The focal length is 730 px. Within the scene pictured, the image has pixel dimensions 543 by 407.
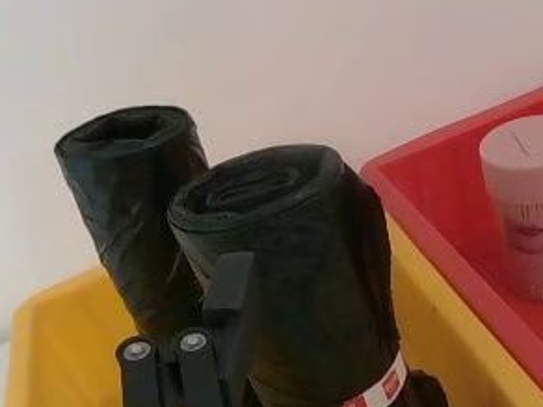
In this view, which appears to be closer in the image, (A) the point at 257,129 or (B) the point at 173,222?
(B) the point at 173,222

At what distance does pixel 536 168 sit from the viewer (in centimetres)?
33.0

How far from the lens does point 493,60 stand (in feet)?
1.641

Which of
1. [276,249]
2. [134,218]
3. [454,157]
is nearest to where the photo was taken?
[276,249]

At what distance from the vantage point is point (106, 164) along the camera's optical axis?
26.6cm

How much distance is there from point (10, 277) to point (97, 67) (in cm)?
14.9

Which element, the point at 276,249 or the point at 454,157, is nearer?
the point at 276,249

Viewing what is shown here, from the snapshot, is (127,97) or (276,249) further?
(127,97)

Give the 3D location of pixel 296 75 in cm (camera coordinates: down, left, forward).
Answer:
(-8.0, -1.7, 46.0)

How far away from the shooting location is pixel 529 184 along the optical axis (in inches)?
13.19

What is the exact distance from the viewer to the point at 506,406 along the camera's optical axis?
0.234 meters

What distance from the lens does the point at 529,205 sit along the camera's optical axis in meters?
0.341

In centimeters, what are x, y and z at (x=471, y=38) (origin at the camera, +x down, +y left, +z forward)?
(-11.4, -13.7, 49.0)

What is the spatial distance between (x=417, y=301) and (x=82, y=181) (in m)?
0.142

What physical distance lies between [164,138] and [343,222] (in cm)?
9.8

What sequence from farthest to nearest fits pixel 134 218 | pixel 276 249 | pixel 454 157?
pixel 454 157 → pixel 134 218 → pixel 276 249

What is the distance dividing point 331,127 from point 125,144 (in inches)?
8.93

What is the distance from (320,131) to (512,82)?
0.495 feet

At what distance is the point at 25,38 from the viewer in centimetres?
41.5

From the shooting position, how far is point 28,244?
1.571ft

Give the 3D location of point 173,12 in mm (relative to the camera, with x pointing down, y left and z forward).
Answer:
(-108, 53, 428)

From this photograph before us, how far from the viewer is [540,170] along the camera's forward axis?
0.330 meters
